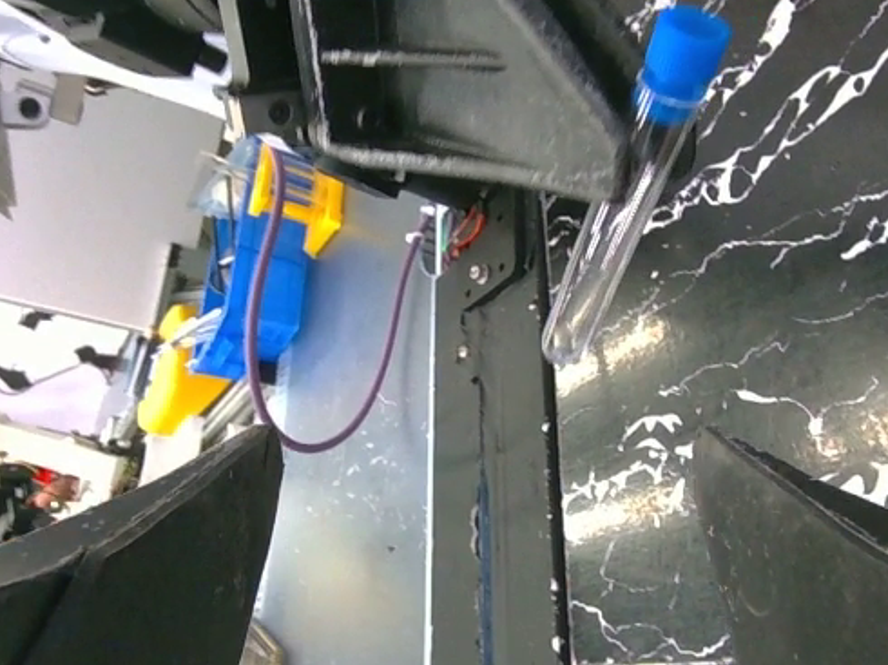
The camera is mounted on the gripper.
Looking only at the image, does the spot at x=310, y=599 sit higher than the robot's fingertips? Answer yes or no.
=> No
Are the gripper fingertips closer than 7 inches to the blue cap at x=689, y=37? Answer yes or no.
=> Yes
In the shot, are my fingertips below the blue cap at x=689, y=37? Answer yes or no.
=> Yes
